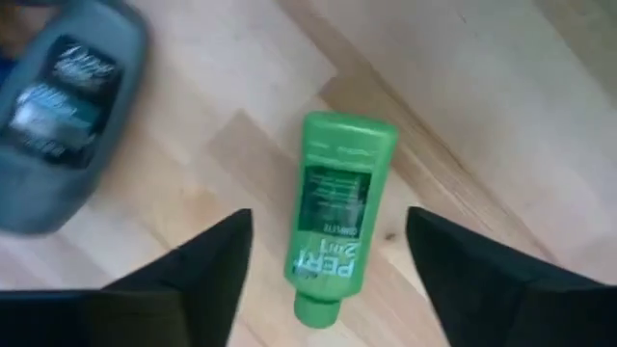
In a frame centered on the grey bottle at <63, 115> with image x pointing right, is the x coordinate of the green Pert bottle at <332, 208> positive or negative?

Positive

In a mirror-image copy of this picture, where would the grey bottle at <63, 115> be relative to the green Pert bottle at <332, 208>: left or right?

Right

